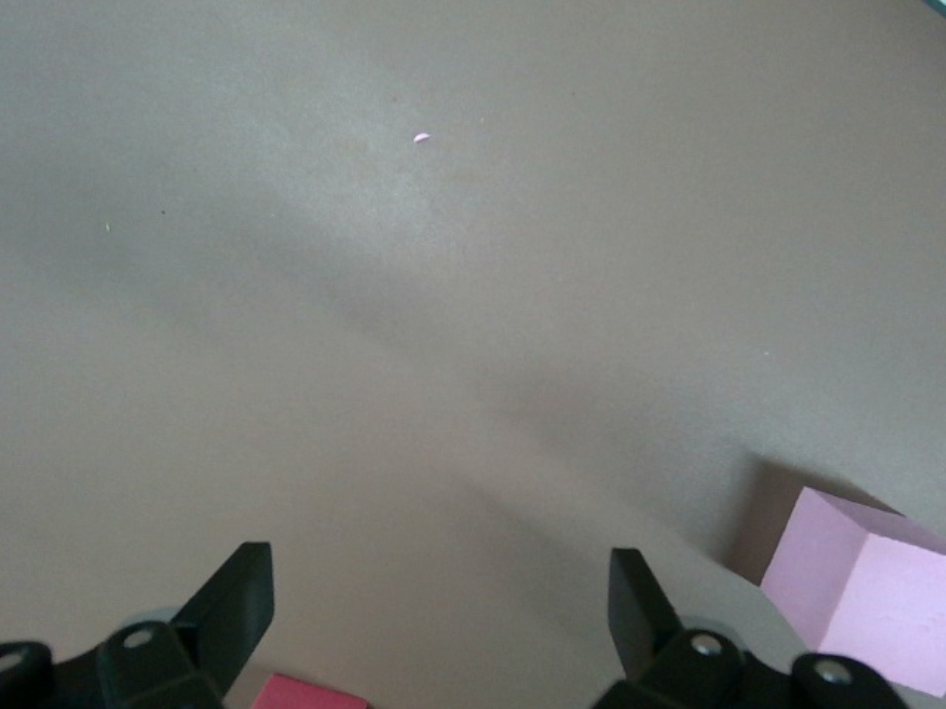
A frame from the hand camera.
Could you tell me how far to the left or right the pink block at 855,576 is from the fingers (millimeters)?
right: 177
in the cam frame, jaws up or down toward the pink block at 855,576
down
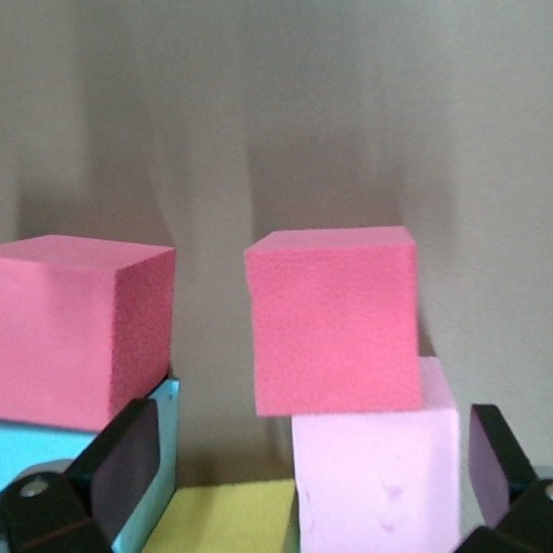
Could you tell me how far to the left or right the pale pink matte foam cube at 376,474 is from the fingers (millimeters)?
right: 20
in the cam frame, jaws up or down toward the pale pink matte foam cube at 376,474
down
